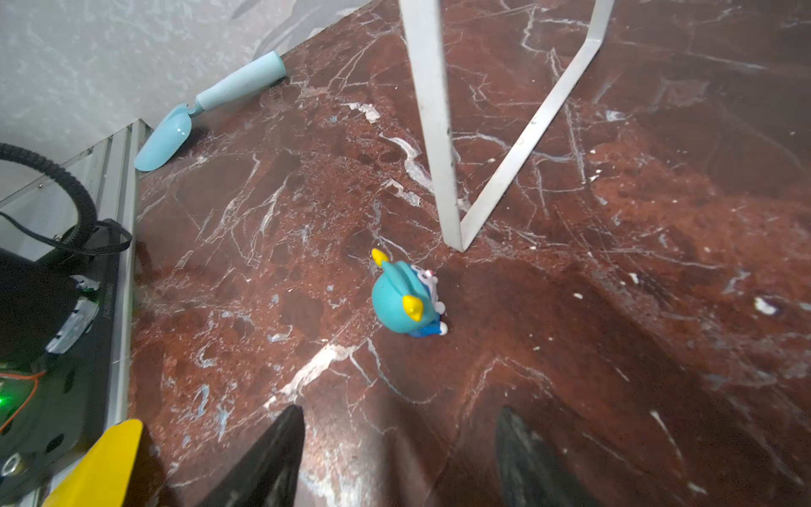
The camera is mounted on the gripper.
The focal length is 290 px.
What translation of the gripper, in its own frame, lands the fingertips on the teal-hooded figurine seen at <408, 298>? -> right: 6 millimeters, up: 28 millimeters, forward: 25 millimeters
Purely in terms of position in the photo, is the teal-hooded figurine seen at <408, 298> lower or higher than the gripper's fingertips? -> higher
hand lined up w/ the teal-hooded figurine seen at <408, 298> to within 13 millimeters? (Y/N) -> N
